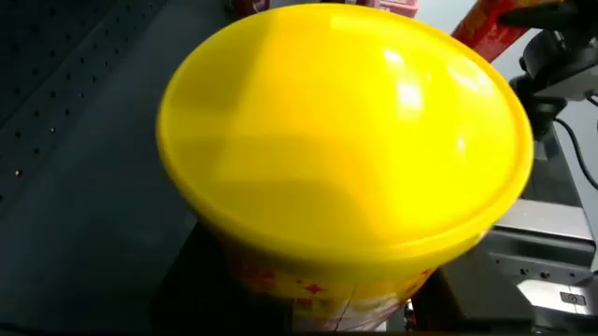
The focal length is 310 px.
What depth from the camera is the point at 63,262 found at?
0.792 ft

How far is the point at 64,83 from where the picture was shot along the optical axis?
0.30 m

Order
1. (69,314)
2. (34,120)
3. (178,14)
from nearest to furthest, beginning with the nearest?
(69,314) → (34,120) → (178,14)

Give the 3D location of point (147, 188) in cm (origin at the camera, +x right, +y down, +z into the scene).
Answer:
(-13.6, 1.0, 28.0)

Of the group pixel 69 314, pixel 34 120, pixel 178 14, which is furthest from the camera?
pixel 178 14

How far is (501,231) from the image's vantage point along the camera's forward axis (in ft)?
1.40

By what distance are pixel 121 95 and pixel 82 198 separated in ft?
0.43

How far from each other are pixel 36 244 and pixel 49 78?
0.486 feet

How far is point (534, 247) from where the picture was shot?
419mm

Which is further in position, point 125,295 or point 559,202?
point 559,202

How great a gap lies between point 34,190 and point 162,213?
0.12m

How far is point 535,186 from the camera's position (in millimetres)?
458

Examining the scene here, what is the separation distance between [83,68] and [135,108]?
0.197 feet

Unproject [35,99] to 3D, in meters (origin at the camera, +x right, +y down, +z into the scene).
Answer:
(-0.232, -0.069, 0.273)

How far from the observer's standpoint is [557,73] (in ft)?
1.31

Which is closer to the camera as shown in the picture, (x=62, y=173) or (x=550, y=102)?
(x=62, y=173)

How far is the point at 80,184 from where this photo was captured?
0.914 feet

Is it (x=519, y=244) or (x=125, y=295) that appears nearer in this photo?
(x=125, y=295)

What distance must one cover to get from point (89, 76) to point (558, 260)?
0.62 m

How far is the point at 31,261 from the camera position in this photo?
24.0 centimetres

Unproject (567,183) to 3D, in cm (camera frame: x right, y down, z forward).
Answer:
(40.6, 0.9, 46.0)

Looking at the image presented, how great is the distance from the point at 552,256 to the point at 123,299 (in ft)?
1.68

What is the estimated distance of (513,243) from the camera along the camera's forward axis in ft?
1.39
